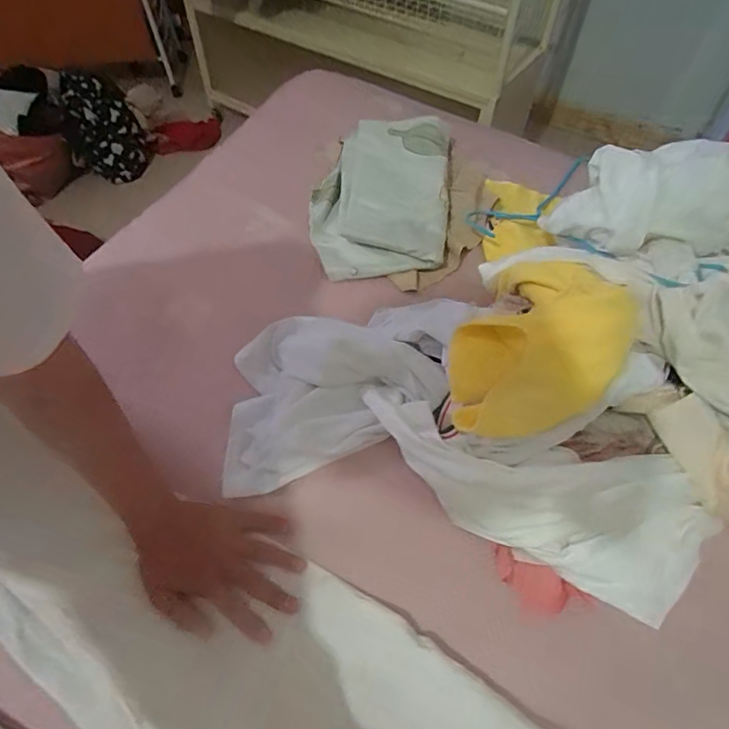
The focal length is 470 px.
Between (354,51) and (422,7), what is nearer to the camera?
(422,7)

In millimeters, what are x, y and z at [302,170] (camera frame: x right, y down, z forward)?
(-99, -310, 757)

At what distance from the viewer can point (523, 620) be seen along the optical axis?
17.70 inches

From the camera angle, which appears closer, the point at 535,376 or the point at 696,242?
the point at 535,376

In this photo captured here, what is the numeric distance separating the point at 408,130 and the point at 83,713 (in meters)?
0.798

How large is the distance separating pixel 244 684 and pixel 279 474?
0.191 metres

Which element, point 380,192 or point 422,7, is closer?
point 380,192

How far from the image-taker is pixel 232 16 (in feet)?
5.097

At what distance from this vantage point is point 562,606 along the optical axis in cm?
46.0

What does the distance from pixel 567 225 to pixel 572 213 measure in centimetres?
1.4

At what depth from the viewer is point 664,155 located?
0.513 meters

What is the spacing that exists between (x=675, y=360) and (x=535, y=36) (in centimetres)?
176.9

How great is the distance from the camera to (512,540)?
1.462ft

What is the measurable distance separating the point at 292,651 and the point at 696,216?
0.580 m

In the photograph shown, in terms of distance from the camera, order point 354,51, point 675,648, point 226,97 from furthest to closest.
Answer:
1. point 226,97
2. point 354,51
3. point 675,648

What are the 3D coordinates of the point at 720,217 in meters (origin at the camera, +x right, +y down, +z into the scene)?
(0.360, -0.148, 0.478)

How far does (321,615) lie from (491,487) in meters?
0.201

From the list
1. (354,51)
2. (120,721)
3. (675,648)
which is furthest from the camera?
(354,51)

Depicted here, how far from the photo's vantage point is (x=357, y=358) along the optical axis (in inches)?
19.94

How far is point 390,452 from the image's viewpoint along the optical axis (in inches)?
21.36

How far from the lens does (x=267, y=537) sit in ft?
1.616

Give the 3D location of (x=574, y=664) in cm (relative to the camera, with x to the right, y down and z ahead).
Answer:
(19.6, 28.0, 44.0)

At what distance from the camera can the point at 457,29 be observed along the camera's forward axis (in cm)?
126.7
